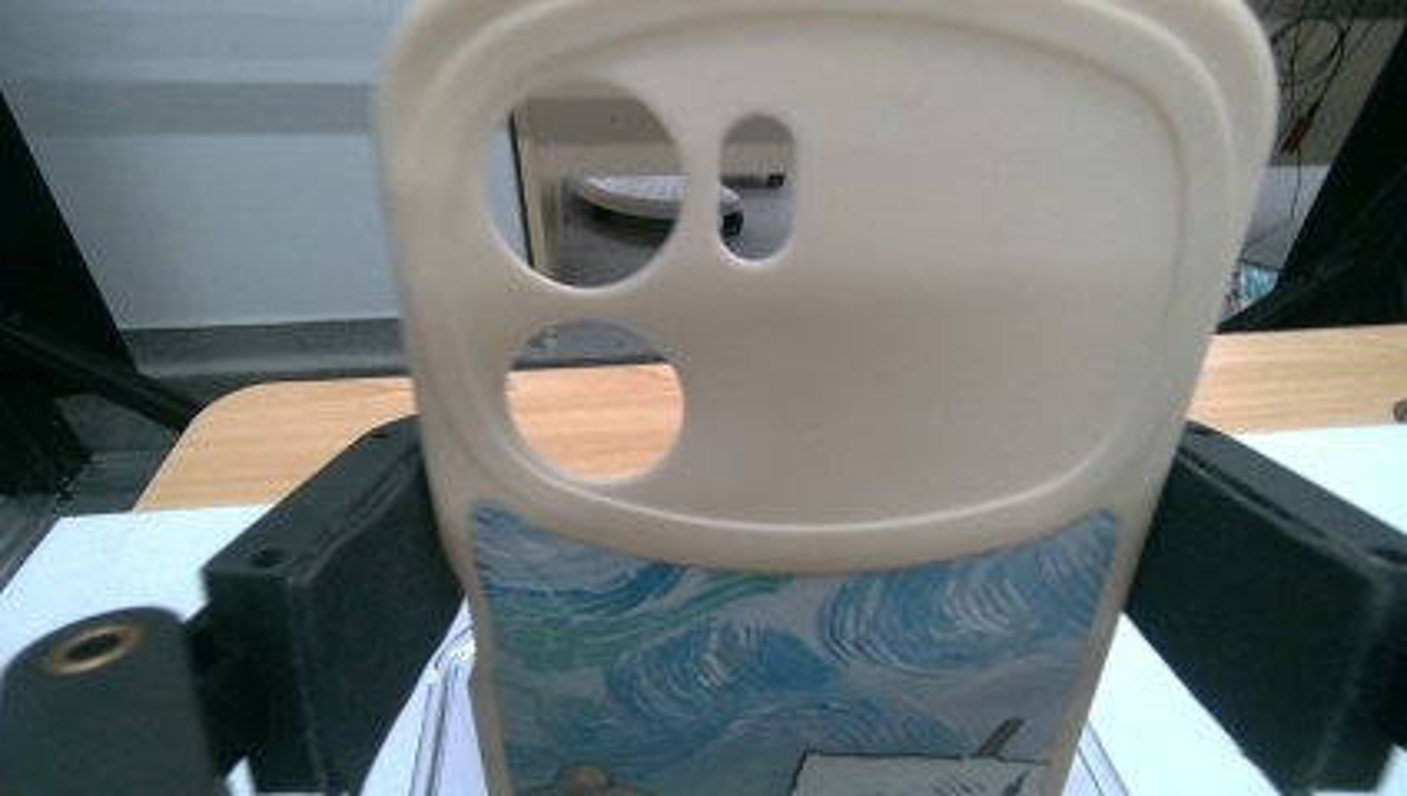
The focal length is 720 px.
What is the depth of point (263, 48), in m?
1.034
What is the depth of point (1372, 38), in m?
1.273
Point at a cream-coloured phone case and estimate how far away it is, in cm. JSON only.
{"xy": [814, 383], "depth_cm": 7.1}
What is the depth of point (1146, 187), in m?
0.065
